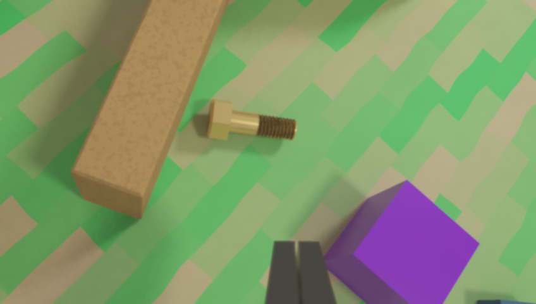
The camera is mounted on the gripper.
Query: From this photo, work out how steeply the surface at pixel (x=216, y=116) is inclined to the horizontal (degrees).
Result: 2°
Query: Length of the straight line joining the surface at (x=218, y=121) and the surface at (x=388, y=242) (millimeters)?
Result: 66 mm
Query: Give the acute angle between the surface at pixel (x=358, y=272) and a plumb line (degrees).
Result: 0°
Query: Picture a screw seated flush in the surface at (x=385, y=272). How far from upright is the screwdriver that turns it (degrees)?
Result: 0°
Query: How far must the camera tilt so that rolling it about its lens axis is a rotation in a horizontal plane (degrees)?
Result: 21°
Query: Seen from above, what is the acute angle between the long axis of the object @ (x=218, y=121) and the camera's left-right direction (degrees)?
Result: 4°
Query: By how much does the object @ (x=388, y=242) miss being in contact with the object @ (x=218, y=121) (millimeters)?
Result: 34 mm
